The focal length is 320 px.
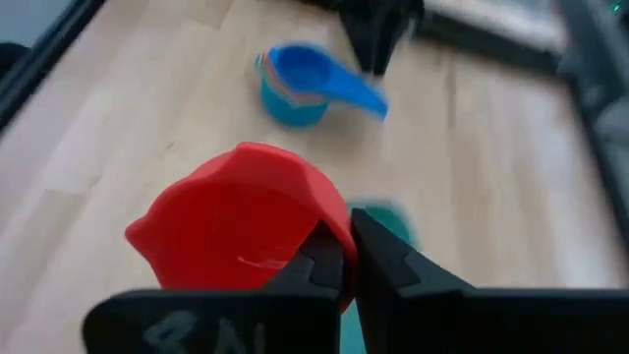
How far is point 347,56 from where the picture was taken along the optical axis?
455 millimetres

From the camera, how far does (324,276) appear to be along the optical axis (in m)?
0.06

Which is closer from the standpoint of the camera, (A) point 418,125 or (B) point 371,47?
(B) point 371,47

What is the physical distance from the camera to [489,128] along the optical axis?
17.93 inches

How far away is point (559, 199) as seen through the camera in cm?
42.4

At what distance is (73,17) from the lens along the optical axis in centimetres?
37.1

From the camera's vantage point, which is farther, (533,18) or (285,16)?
(533,18)

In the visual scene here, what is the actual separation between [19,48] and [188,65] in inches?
6.71

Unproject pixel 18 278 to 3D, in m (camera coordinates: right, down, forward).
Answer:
(-0.234, 0.081, 0.247)

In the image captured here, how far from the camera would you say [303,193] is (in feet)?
0.30

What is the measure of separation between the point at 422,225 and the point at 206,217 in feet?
0.98

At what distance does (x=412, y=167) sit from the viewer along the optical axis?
1.280ft

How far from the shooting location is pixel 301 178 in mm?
92

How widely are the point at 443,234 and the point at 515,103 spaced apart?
284mm

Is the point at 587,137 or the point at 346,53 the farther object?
the point at 587,137

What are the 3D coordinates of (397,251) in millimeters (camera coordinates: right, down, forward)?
(20, 18, 77)

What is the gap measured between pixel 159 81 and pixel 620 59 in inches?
28.30
